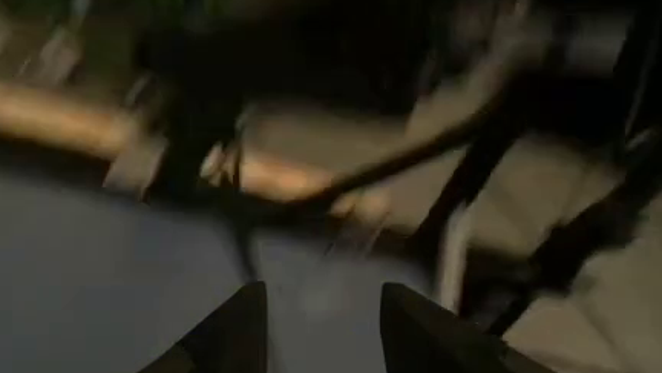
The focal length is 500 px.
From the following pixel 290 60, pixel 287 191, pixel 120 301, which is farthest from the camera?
pixel 287 191

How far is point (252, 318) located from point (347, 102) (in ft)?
0.289

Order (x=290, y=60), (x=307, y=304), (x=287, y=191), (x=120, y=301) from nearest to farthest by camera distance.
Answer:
(x=290, y=60) → (x=120, y=301) → (x=307, y=304) → (x=287, y=191)

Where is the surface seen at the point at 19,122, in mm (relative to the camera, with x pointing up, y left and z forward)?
(85, 405, 614)

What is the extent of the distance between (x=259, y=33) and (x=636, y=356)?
287.9 centimetres

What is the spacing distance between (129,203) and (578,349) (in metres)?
2.323

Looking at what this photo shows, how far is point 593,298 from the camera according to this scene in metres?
2.791

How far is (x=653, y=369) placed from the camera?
7.949 feet

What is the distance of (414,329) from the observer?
0.281ft

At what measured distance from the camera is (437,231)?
2.318 ft

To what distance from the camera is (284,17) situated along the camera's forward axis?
145mm

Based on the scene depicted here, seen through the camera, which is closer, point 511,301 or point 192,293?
point 192,293

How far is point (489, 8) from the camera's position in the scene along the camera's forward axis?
151mm

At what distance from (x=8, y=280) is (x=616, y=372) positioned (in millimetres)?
2558

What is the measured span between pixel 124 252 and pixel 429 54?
0.453 metres

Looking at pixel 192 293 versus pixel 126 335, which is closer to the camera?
pixel 126 335

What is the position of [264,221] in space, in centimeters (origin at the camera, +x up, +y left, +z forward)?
(-4.7, 8.9, 65.1)

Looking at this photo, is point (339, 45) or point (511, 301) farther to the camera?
point (511, 301)

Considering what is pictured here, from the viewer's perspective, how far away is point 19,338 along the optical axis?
0.384 m

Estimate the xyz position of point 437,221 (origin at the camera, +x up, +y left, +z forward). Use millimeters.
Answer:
(-50, -146, 705)

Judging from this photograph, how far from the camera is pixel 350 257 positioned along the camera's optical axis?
0.672m

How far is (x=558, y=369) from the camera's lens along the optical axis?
83.93 inches

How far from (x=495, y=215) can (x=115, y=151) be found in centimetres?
281.5
